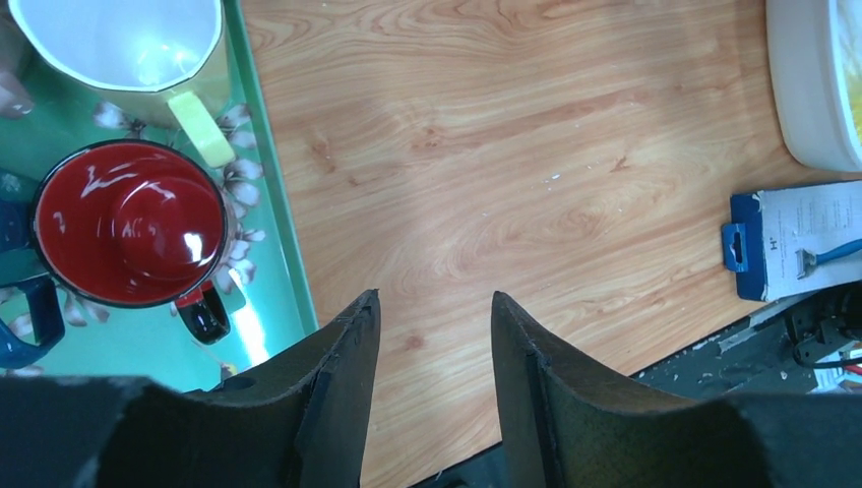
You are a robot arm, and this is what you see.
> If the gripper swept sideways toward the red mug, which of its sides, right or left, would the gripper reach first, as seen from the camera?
Right
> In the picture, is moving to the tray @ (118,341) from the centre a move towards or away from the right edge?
Away from
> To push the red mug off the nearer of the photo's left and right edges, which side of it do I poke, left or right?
Right
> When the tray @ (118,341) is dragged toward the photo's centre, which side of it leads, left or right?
Right
